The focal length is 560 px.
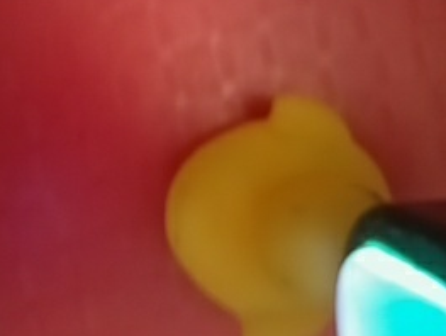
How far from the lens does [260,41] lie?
105mm

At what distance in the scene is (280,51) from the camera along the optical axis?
0.105 m

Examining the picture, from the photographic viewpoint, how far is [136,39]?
0.331 feet

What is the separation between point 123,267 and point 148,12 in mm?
48

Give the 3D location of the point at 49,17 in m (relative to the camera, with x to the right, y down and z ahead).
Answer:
(-0.031, -0.027, 0.098)

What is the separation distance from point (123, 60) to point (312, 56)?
3.6 cm

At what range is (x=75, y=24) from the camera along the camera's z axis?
3.88 inches

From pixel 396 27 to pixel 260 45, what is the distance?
2.7 cm

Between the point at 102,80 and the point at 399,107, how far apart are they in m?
0.057

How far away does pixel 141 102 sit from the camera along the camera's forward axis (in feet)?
0.336

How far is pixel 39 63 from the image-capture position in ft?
0.323

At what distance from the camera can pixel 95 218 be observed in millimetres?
104

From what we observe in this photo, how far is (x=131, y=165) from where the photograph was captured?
104mm

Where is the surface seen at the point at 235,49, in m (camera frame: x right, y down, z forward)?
(0.002, -0.022, 0.104)

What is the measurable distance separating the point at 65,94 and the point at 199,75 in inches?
0.99

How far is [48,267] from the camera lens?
0.342 feet

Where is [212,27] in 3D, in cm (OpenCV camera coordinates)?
(-0.2, -2.6, 10.3)
